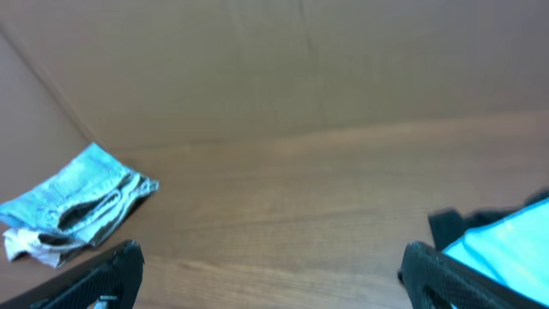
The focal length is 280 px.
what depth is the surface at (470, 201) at ~0.41 m.
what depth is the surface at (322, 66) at ~0.60 m.
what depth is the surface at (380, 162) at ~0.53 m.
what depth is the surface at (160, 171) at ~0.76 m.
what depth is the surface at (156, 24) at ~0.64 m.
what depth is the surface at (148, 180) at ~0.69 m.
